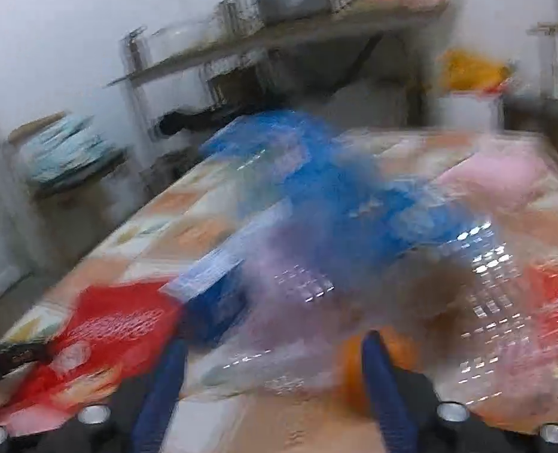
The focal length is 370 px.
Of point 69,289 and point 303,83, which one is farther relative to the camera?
point 303,83

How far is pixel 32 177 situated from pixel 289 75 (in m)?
1.532

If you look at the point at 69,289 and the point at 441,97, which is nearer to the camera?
the point at 69,289

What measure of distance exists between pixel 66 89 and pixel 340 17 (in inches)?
52.86

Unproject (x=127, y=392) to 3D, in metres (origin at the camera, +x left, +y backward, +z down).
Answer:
(0.038, -0.081, 0.042)

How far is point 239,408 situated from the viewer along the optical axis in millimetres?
195

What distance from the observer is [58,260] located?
145.5 cm

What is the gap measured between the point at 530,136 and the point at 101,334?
0.656m

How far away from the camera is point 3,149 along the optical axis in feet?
4.104

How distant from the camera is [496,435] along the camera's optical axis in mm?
67

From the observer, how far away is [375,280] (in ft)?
0.807

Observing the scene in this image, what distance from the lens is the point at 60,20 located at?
141.7cm

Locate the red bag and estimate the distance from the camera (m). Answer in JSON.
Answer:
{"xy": [107, 336], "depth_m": 0.266}

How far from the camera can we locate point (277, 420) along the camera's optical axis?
7.21 inches

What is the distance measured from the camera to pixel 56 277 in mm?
1473

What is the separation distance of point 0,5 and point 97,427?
6.357 ft

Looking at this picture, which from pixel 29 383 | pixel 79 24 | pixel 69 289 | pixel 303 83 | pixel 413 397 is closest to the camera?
pixel 413 397

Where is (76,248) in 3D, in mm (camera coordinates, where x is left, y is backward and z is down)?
(969, -1573, 95)
